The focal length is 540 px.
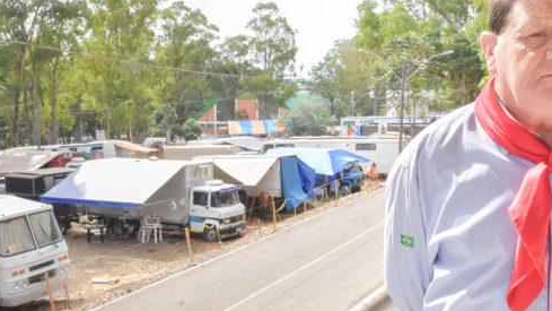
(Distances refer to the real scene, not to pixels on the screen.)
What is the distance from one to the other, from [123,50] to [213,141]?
15302 millimetres

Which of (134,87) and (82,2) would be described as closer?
(82,2)

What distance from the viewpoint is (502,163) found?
1.49 m

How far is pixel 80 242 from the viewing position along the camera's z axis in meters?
20.1

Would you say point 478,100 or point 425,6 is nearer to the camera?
point 478,100

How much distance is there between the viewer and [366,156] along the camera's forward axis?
3444 centimetres

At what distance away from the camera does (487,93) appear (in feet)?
5.26

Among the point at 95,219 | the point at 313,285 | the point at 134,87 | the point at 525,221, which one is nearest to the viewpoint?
the point at 525,221

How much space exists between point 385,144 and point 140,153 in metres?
18.6

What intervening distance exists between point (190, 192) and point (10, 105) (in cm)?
3755

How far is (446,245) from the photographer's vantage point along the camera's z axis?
4.96 ft

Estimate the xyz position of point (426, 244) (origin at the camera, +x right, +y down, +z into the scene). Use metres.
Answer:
(0.45, 0.27, 1.61)

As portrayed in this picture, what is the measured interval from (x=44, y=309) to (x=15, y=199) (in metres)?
2.87

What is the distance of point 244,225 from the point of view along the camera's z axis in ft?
66.4

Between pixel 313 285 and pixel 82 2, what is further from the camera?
pixel 82 2

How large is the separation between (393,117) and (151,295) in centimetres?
4903

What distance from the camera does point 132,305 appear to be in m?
12.0

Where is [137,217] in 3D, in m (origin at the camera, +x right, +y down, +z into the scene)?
(-5.14, 2.30, 19.92)

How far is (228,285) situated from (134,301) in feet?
7.54

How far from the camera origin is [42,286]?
41.5 feet

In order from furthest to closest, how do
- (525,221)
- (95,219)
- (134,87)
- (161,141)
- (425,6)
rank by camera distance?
(161,141) → (134,87) → (425,6) → (95,219) → (525,221)

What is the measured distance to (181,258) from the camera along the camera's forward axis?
1703 cm

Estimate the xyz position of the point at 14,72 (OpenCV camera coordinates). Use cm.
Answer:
(-2169, -682, 4471)
